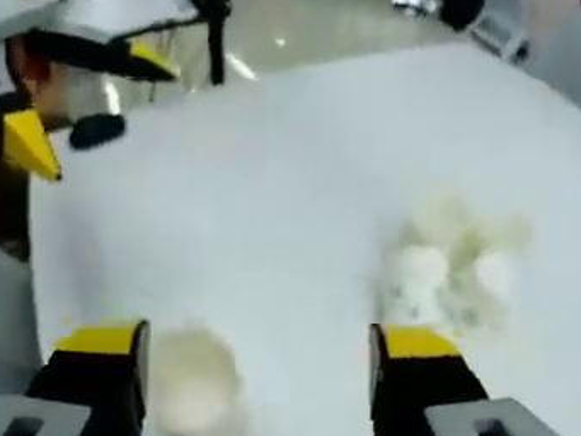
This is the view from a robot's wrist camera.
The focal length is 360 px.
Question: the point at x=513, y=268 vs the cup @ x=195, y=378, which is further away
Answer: the point at x=513, y=268

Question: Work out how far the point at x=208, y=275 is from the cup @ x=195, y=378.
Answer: 16.5 centimetres

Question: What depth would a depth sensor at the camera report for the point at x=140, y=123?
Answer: 54.0 centimetres

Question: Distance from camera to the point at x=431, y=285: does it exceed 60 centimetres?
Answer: no

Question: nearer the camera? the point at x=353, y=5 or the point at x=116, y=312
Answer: the point at x=116, y=312

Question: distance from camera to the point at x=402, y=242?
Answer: 32.1 centimetres

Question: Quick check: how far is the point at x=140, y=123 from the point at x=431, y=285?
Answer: 49.1 centimetres

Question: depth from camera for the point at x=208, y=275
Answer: 35.7 centimetres

